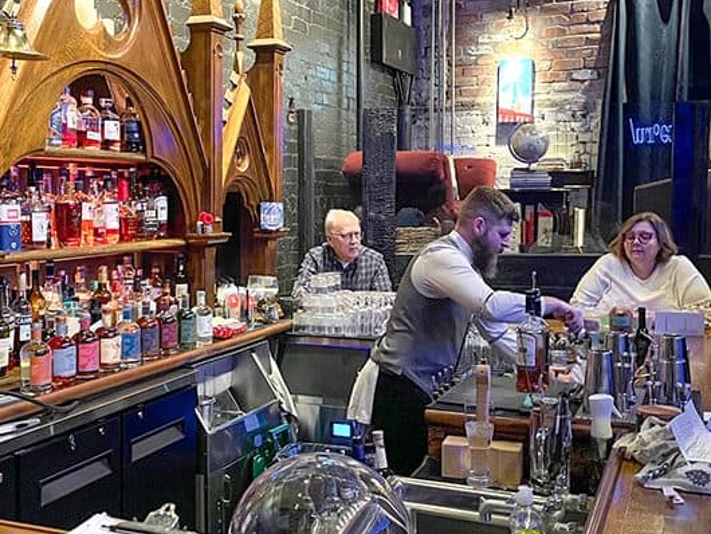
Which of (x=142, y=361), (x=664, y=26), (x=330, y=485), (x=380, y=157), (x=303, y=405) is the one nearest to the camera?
(x=330, y=485)

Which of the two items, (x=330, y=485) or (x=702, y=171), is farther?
(x=702, y=171)

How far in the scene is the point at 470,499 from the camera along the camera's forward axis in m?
2.43

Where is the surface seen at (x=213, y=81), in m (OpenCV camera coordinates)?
(-0.69, -0.91, 4.46)

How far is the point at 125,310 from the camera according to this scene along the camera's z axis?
383 cm

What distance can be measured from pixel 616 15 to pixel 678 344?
220 inches

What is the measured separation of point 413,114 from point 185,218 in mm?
4346

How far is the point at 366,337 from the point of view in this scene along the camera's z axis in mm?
4874

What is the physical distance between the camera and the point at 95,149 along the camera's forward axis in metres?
3.83

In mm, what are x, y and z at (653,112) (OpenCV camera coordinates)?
(2498, -1297, 7560)

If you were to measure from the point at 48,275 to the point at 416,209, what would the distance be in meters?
3.31

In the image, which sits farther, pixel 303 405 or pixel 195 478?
pixel 303 405

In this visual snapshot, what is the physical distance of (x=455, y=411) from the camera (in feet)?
9.83

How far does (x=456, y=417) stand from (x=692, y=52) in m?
5.63

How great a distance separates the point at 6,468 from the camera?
2804mm

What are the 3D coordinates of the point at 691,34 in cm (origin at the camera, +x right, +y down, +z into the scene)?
(278, -192, 746)

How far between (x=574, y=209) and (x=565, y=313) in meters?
2.98

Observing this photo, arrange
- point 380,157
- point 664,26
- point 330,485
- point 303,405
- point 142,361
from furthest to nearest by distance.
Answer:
point 664,26 → point 380,157 → point 303,405 → point 142,361 → point 330,485

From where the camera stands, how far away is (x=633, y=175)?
24.4ft

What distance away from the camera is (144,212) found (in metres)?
4.22

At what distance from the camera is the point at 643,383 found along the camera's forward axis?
289 cm

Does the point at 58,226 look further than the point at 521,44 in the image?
No

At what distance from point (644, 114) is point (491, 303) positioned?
176 inches
